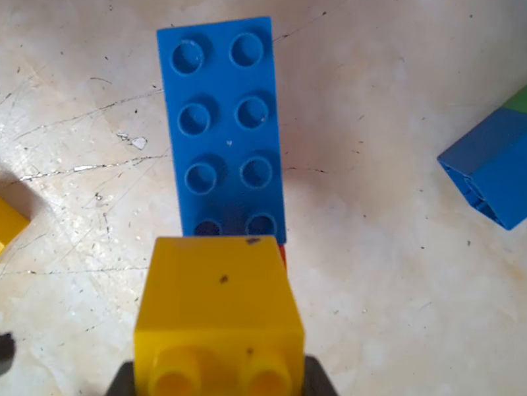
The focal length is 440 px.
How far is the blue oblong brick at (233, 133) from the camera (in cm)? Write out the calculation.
Real span ≈ 3.1 cm
Opposite edges: (171, 138), (278, 130)
Span in the image = √((278 − 171)² + (138 − 130)²) = 107 px
Distance from the camera = focal length × real span ÷ span in the image = 440 × 3.1 ÷ 107 = 12.7 cm
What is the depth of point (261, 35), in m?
0.122
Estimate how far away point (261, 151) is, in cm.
12.8
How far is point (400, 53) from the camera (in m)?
0.217
